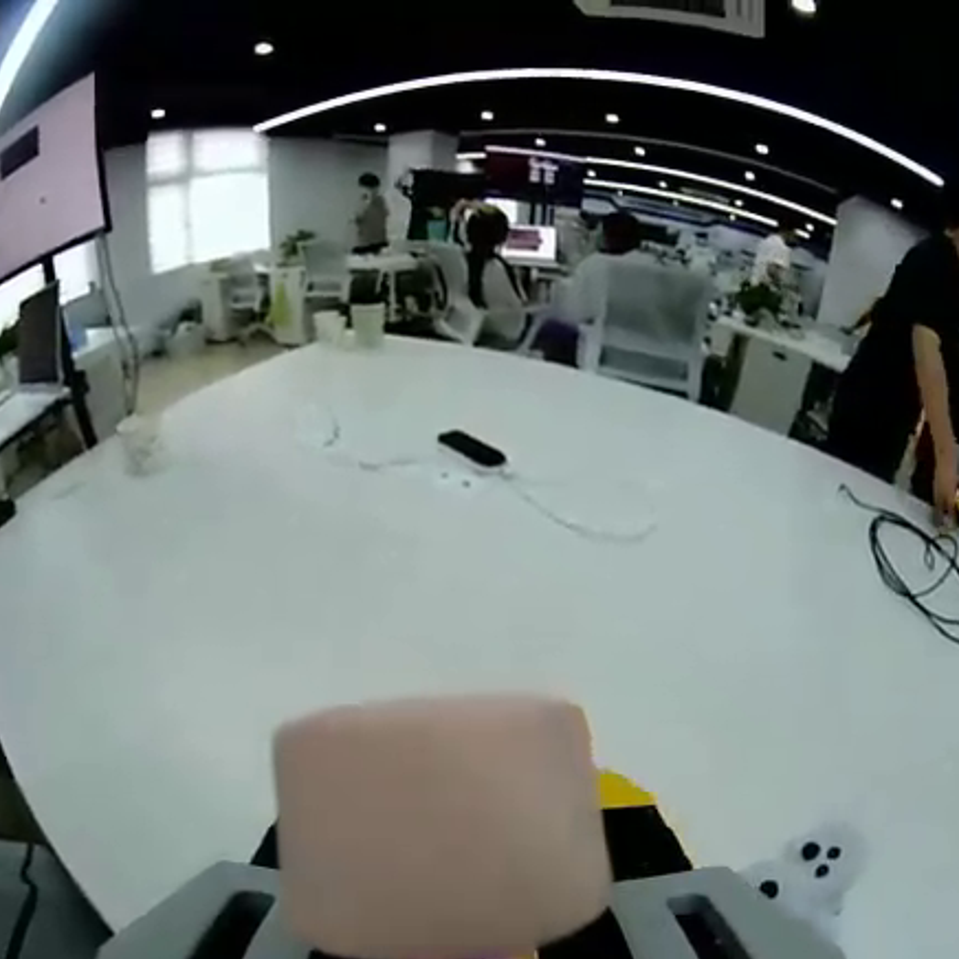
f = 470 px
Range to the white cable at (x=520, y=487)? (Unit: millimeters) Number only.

594

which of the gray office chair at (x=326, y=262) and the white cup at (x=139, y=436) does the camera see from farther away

gray office chair

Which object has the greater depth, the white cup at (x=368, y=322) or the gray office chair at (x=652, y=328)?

gray office chair

